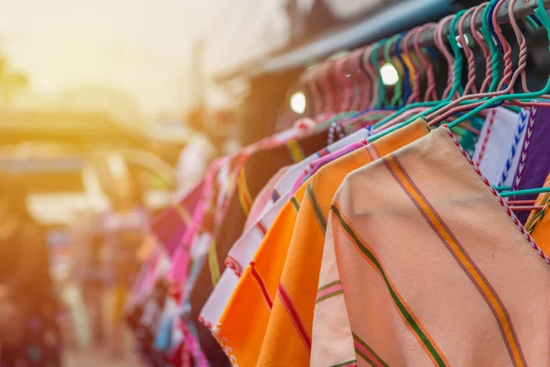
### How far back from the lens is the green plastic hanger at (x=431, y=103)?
Around 1102 millimeters

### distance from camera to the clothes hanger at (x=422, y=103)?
Around 1104 millimeters

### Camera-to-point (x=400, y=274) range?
Around 910 millimeters

